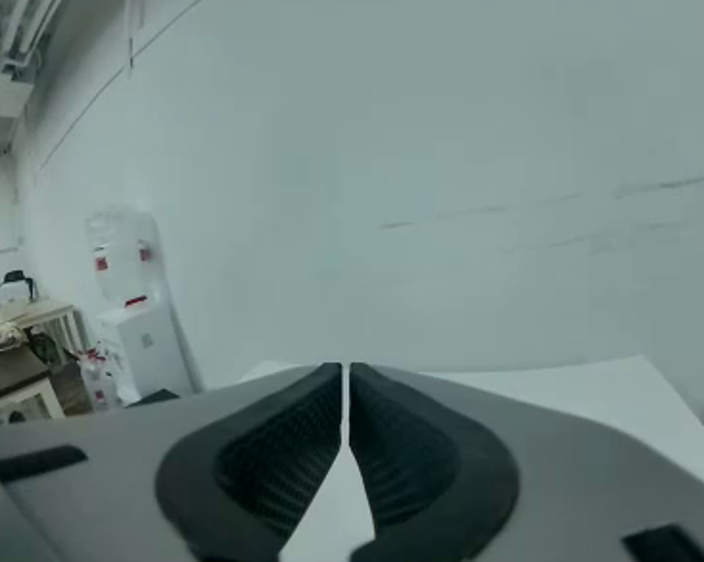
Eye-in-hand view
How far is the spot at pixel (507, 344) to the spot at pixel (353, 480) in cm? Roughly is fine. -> 54
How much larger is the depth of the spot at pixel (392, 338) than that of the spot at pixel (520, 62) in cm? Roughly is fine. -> 36
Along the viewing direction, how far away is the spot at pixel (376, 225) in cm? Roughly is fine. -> 79
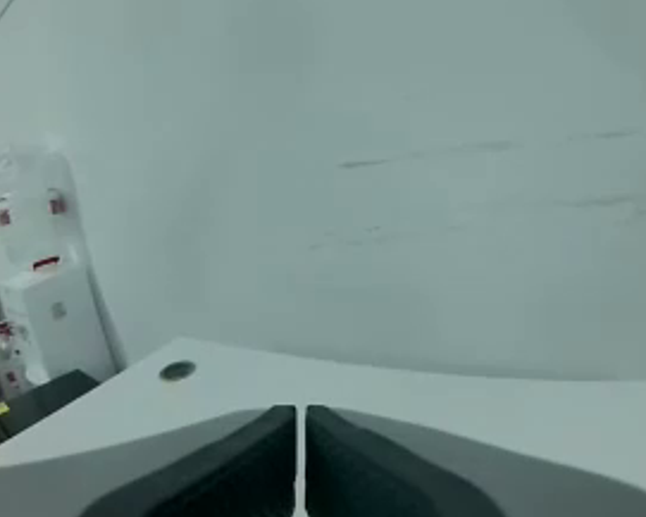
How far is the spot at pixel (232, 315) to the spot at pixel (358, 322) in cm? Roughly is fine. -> 37
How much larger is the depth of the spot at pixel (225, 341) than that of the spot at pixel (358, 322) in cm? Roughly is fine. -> 22
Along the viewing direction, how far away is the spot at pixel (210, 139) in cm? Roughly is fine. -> 83
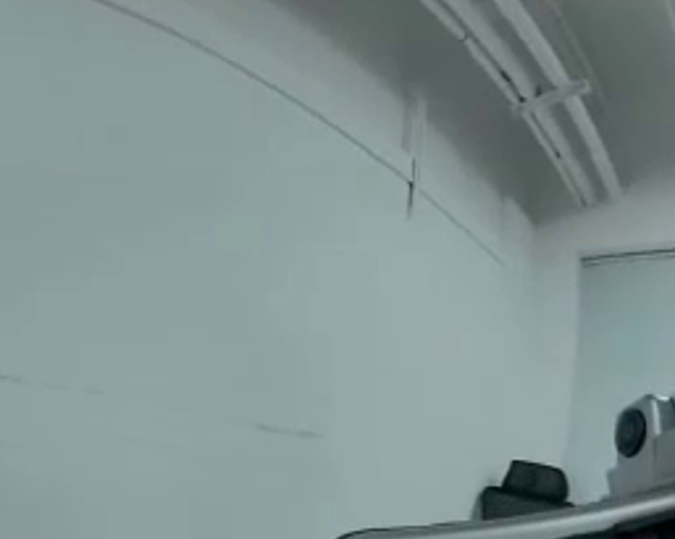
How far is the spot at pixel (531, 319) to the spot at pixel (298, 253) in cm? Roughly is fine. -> 185
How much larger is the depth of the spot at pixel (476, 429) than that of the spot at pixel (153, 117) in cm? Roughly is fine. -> 90
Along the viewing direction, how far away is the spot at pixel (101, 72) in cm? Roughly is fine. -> 94
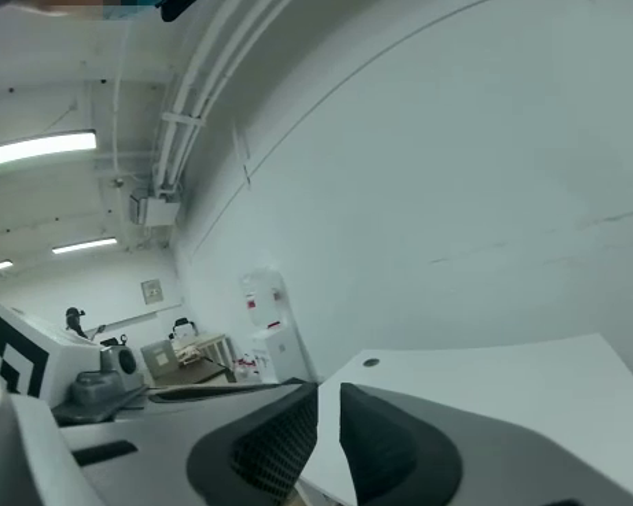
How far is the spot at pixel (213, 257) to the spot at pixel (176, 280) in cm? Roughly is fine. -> 322
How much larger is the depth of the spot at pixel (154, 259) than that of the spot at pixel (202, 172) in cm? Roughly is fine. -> 198
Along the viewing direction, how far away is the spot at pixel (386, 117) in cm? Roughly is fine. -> 90
